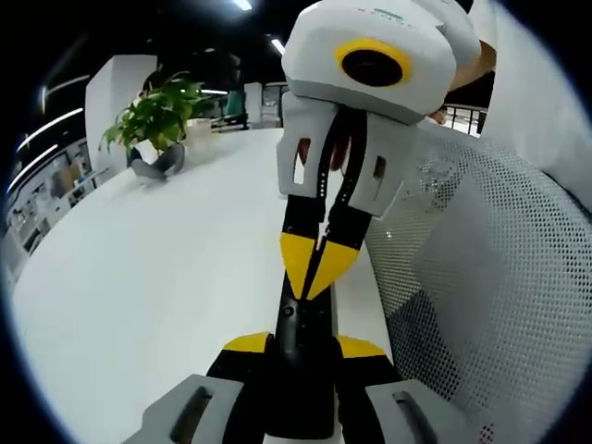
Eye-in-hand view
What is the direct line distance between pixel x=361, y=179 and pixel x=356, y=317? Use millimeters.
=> About 101 mm apart.
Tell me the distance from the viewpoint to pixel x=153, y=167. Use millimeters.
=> I'd say 335 mm.
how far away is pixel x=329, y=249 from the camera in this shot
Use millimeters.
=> 111 mm.
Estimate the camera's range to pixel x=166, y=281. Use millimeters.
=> Roughly 155 mm.
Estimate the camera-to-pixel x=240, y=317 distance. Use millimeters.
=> Estimated at 135 mm.
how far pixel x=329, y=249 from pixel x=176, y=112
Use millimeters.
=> Estimated: 573 mm.
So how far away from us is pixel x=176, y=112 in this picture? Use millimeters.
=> 365 mm, roughly.
